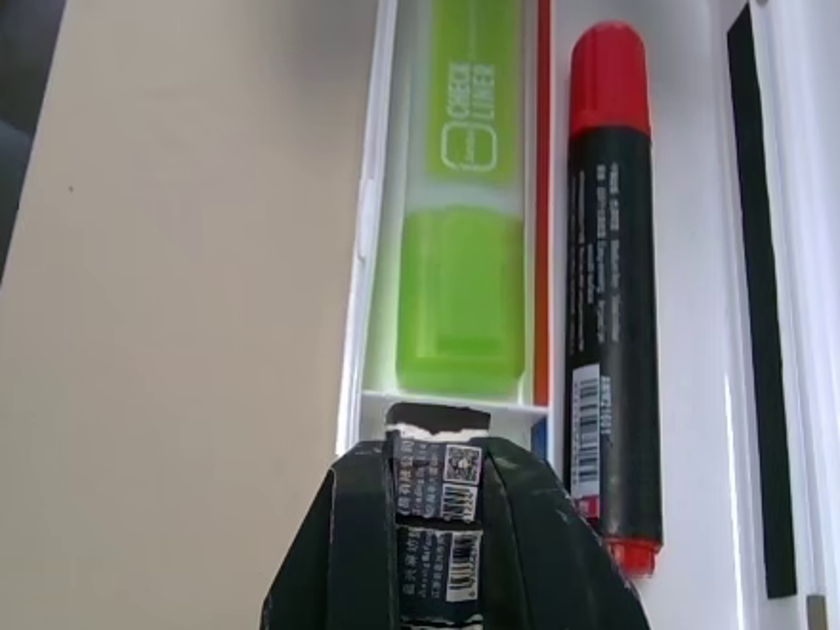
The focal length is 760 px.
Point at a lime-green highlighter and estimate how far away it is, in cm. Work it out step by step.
Location: (464, 228)
Edges: (407, 181), (524, 181)
Size in the image = 524 - 407 = 117 px
Actual size ≈ 2.4 cm
Distance = focal length * actual size / size in the image = 760 * 2.4 / 117 = 15.6 cm
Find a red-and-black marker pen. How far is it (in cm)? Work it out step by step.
Location: (611, 428)
Edges: (567, 301), (653, 298)
Size in the image = sqrt((653 - 567)^2 + (301 - 298)^2) = 86 px
Actual size ≈ 1.7 cm
Distance = focal length * actual size / size in the image = 760 * 1.7 / 86 = 15.0 cm
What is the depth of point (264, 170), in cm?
16.7
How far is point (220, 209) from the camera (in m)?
0.164
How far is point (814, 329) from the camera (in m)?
0.150
